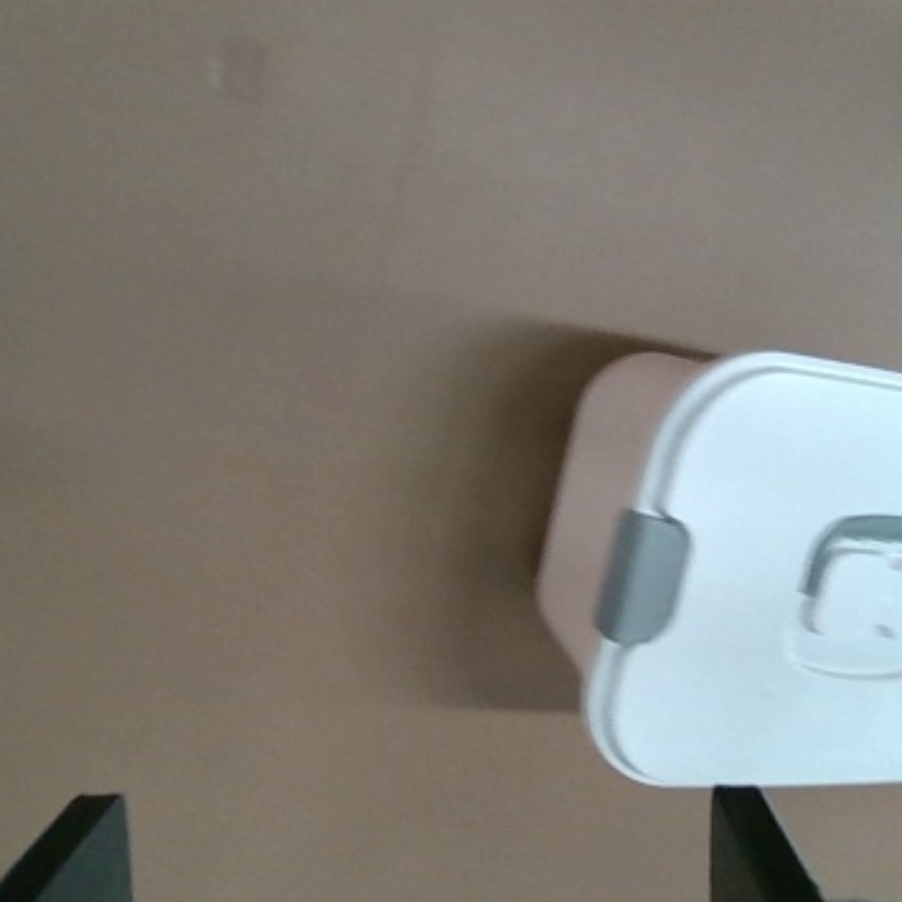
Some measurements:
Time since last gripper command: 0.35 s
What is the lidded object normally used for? Storing or carrying food
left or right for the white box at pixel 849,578 right
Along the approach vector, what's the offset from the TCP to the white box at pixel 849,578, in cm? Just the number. 35.3
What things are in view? A lidded container on a plain brown surface and two dark gripper fingers are in view.
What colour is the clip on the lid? The clip is grey.
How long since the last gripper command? It has been 0.35 s since the last gripper command.
